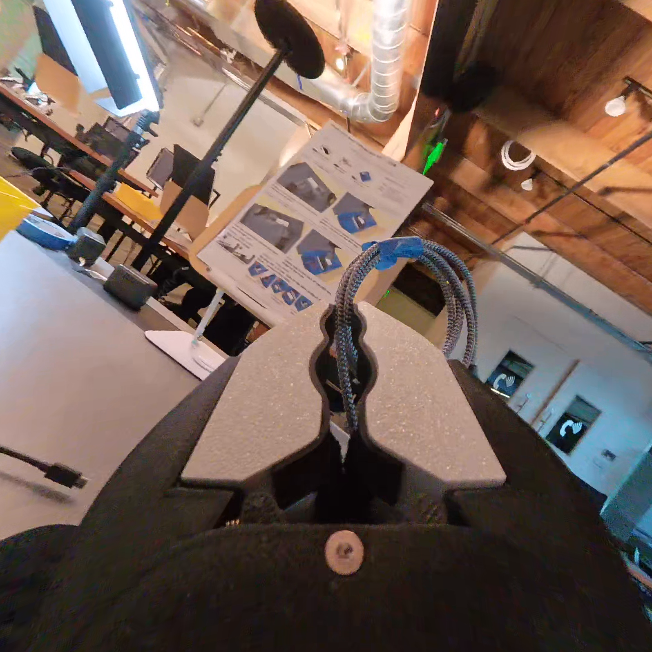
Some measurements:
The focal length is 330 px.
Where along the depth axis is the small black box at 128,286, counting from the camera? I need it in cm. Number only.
68.6
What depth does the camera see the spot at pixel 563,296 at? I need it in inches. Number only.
166.9
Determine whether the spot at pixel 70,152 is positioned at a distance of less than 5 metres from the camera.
Yes
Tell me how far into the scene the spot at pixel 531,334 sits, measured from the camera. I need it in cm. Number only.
454.0
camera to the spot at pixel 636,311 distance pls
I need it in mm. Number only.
4249
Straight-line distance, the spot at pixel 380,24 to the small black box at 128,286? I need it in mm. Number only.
2495
